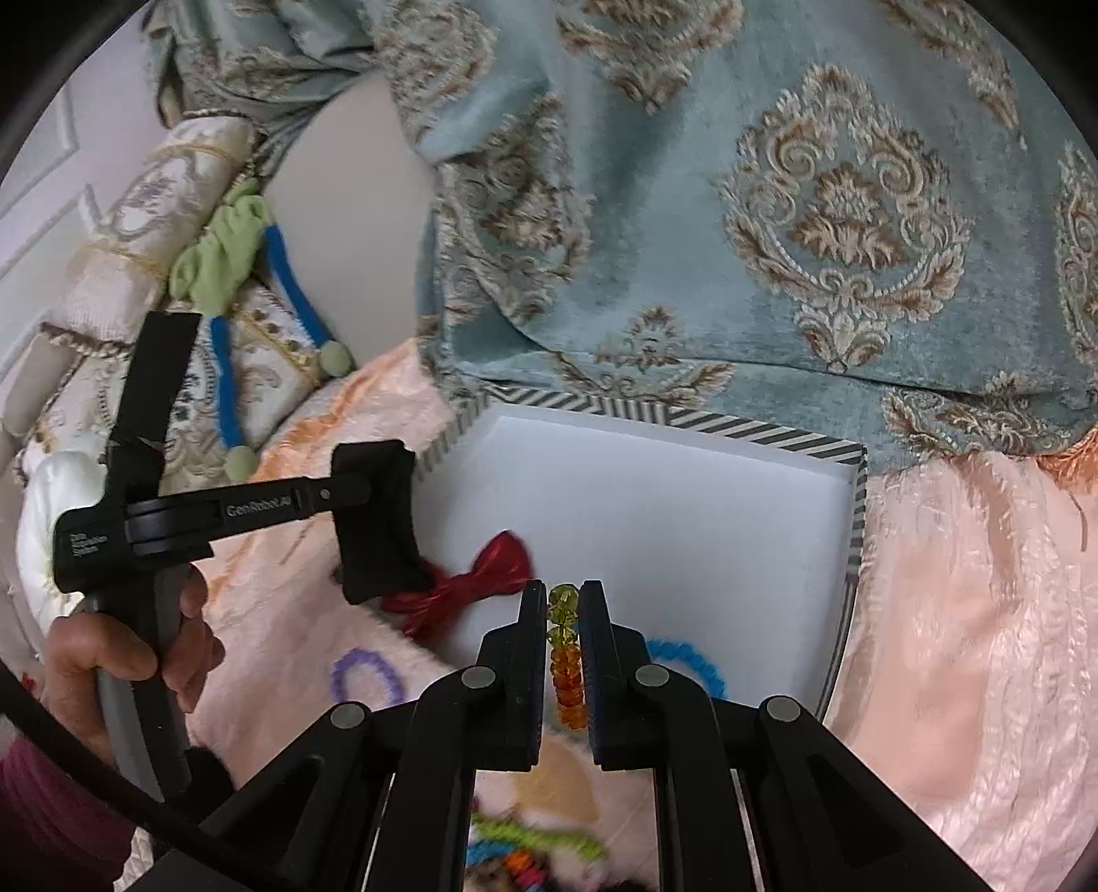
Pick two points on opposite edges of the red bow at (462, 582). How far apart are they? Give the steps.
Physical span ≈ 10.0 cm
Edges: (401, 620), (526, 544)
Span in the image = √((526 − 401)² + (620 − 544)²) = 146 px
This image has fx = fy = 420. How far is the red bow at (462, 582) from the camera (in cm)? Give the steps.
Distance = focal length × physical span ÷ span in the image = 420 × 10.0 ÷ 146 = 28.8 cm
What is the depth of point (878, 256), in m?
0.216
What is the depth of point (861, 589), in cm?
18.8
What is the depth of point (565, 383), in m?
0.414
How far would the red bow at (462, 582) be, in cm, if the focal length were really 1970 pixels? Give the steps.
Distance = focal length × physical span ÷ span in the image = 1970 × 10.0 ÷ 146 = 134.9 cm
